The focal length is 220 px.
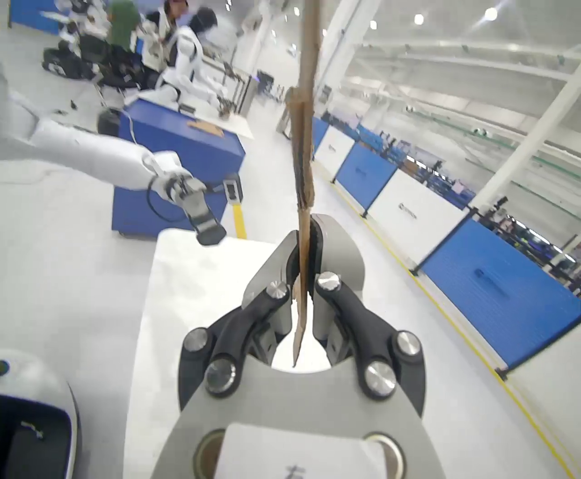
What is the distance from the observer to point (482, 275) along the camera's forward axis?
2.546 meters

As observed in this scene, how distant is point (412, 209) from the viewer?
11.414 ft

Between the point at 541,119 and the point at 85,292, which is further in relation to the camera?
the point at 541,119

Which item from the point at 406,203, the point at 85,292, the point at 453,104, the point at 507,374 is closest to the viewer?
the point at 85,292

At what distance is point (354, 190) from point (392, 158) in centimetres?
91.4

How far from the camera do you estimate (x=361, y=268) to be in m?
0.100

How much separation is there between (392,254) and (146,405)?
3676 millimetres

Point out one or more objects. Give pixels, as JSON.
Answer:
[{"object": "cardboard", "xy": [303, 136]}]

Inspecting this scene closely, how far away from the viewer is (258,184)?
3.246m

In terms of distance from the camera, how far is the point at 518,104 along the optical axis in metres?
3.318

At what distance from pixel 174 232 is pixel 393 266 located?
312.8 centimetres

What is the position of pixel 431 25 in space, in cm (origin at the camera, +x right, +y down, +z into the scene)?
(241.7, -385.6, 384.8)

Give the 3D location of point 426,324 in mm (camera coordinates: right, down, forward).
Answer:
(1382, 1041, 2385)

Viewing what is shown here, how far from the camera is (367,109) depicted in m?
5.110

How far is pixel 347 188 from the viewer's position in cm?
473.2

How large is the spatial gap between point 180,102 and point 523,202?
466.5 cm

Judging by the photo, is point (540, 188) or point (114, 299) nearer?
point (114, 299)

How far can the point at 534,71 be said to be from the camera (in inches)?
114.67
